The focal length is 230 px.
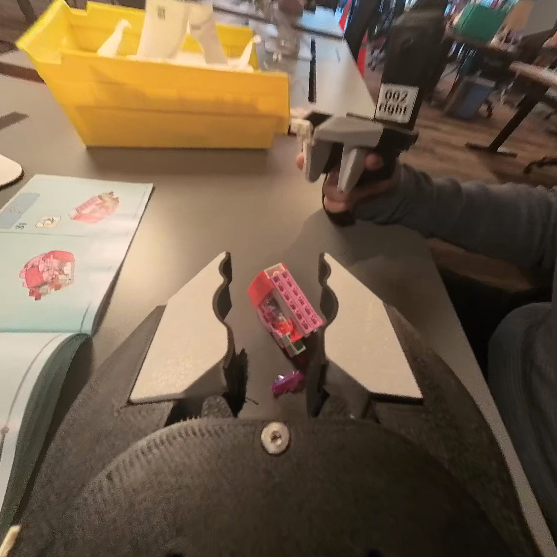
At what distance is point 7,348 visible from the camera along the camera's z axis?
135mm

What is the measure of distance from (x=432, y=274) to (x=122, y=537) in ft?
1.04

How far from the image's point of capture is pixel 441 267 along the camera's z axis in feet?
1.34

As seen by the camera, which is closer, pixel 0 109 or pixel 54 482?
pixel 54 482

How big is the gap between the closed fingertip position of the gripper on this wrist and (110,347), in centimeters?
14.0

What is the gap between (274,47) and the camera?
83.2 cm

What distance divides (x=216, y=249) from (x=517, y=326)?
0.39 m

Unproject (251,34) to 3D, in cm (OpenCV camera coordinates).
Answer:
(-4.5, -41.6, 40.0)

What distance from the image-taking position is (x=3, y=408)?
0.391 feet

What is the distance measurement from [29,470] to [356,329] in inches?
7.29

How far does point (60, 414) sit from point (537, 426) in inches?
15.44

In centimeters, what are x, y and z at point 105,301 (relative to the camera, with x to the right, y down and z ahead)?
(-14.1, 1.9, 19.1)

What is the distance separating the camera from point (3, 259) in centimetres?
19.6

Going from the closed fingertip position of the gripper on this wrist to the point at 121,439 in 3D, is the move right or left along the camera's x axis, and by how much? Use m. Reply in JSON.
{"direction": "left", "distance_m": 0.036}

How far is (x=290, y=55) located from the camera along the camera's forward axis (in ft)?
2.64

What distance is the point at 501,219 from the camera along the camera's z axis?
30.2 cm

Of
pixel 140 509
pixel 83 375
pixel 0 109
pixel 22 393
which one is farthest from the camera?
pixel 0 109

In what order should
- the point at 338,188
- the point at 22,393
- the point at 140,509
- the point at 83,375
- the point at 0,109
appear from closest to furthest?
1. the point at 140,509
2. the point at 22,393
3. the point at 83,375
4. the point at 338,188
5. the point at 0,109

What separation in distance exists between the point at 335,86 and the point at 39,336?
33.31 inches

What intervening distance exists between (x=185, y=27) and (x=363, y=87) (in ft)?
2.00

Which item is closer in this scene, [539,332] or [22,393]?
[22,393]

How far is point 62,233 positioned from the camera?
223mm

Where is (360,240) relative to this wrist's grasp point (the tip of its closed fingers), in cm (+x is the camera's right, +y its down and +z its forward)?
(10.1, -3.3, 13.9)

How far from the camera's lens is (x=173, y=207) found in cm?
27.2

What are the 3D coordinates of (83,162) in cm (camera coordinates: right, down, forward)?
(-24.6, -14.6, 29.5)

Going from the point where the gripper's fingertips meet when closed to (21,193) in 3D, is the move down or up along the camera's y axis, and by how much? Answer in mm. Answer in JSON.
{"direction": "up", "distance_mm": 74}
